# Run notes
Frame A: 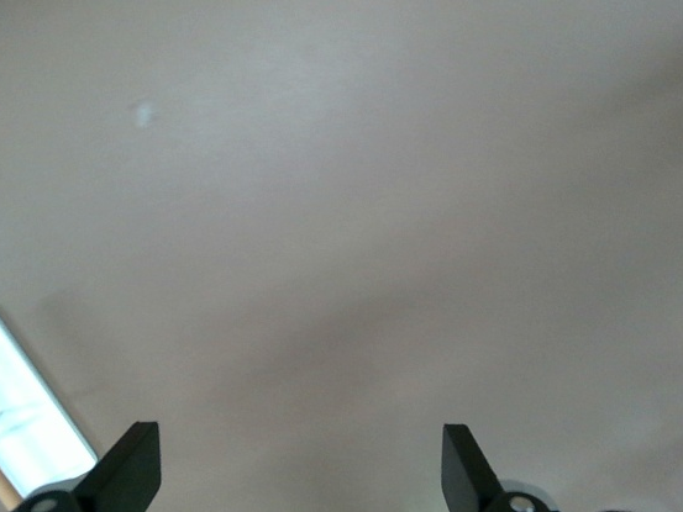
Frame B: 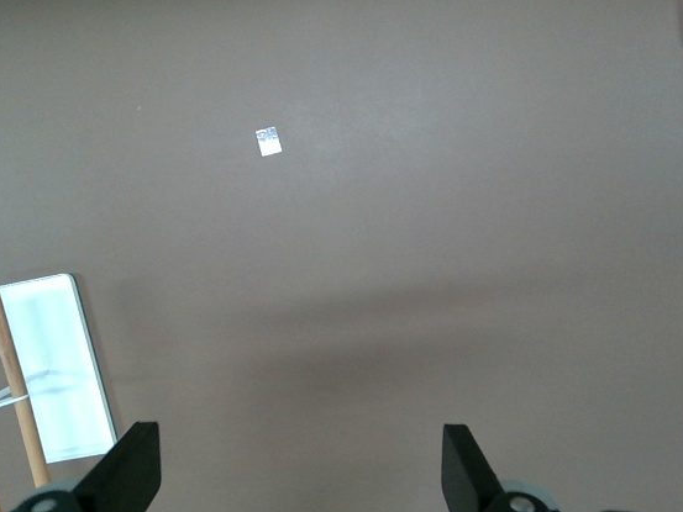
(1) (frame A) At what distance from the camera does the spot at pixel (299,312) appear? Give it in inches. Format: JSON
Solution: {"result_in": 22.9}
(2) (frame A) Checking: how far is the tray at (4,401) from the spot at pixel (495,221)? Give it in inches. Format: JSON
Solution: {"result_in": 25.1}
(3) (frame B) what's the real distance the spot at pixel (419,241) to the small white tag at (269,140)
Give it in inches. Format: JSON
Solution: {"result_in": 8.4}
